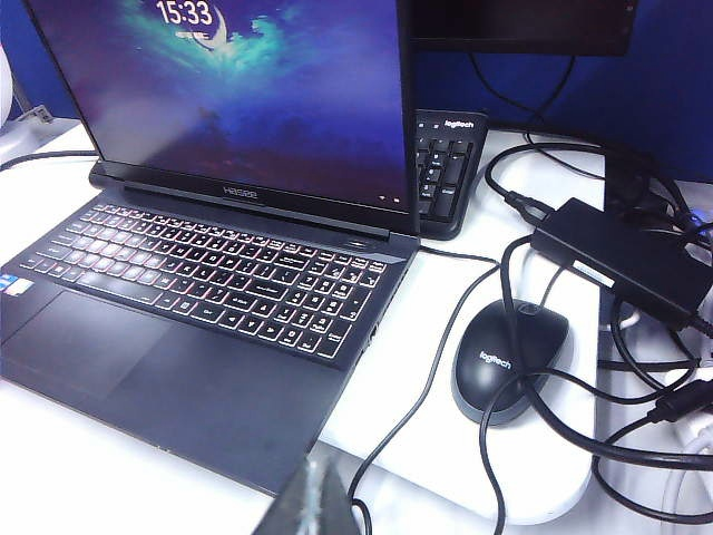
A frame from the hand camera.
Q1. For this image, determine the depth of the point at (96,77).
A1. around 18.6 inches

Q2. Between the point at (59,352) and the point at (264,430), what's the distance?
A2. around 7.4 inches

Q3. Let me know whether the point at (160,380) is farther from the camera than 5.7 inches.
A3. yes

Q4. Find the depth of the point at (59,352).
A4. around 15.3 inches

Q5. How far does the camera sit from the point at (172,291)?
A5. around 16.9 inches

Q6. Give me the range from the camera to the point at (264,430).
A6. around 12.7 inches

